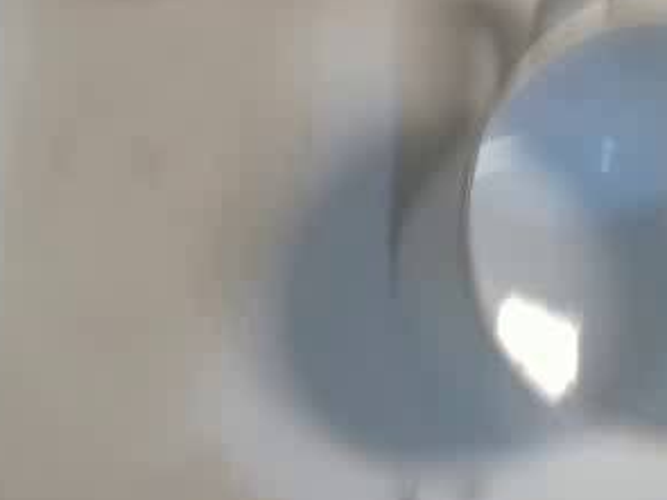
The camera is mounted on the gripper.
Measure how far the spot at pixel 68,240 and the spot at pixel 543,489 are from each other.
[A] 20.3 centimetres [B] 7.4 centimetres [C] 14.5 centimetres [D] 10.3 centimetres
C

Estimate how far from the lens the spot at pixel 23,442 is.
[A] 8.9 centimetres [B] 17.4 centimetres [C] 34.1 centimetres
C

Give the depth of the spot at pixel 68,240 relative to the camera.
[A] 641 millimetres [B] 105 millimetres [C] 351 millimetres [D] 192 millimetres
C

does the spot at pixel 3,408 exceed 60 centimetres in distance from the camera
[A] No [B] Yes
A

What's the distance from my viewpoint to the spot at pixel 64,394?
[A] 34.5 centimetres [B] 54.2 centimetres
A

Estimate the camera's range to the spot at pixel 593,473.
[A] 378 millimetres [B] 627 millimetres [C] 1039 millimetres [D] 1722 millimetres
A

